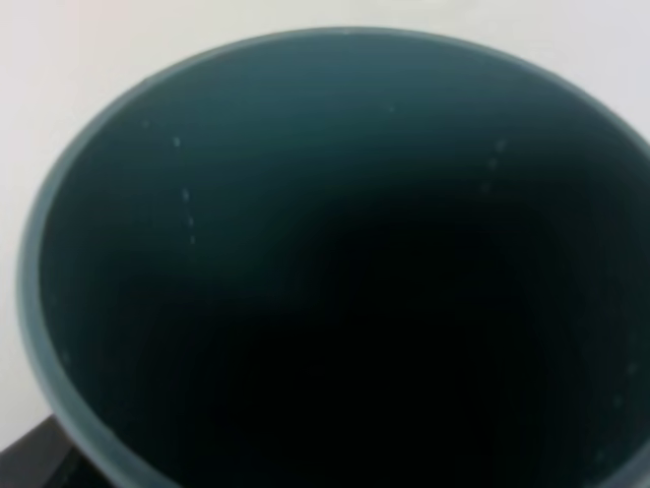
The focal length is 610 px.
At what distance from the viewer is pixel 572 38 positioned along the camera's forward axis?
0.26m

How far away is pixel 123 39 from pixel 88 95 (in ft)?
0.10

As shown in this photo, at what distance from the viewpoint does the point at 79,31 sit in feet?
0.86

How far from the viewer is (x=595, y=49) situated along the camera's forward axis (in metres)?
0.26

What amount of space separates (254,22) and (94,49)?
6.8 centimetres

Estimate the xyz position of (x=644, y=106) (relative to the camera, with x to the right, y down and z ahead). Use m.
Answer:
(0.127, -0.056, 0.245)

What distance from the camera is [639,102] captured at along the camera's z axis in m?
0.25

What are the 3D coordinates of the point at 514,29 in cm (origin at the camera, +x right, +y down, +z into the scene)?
(8.1, -9.3, 26.3)

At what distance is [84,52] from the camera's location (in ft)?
0.85

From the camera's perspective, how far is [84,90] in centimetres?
25.3

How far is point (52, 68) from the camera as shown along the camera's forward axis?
25.7cm

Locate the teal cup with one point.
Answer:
(335,264)

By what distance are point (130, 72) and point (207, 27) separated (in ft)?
0.13

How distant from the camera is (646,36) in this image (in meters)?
0.26
